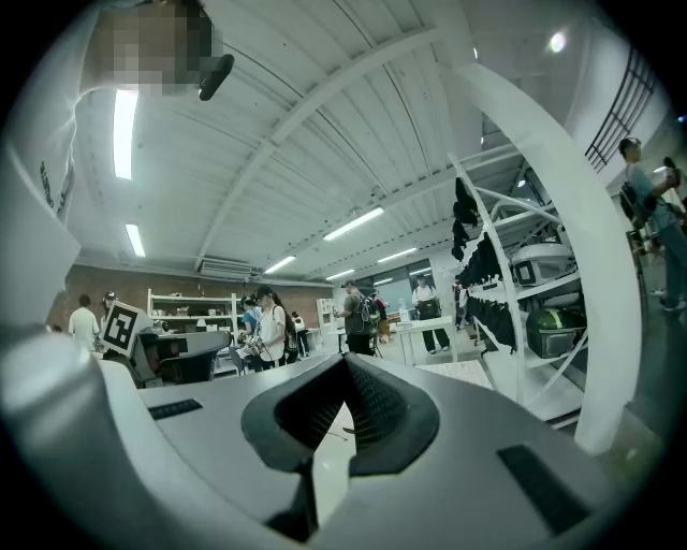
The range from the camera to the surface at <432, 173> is 2.13 metres.
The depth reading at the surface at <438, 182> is 2.10 metres.
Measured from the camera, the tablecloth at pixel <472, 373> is 0.66 metres away.
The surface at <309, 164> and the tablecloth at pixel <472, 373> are 2.50 metres apart.
